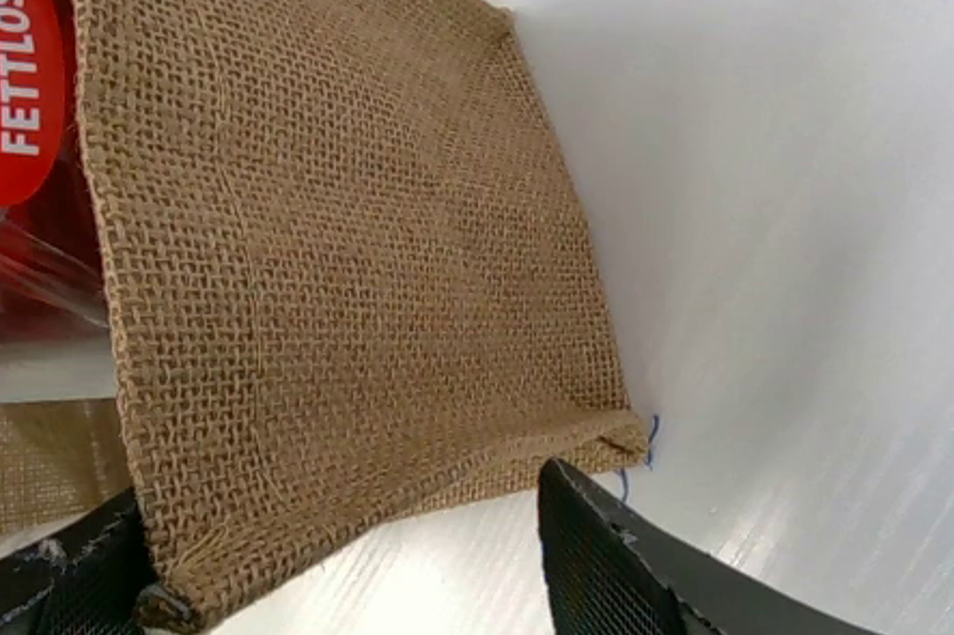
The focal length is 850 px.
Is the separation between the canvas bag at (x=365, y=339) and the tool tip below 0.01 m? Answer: no
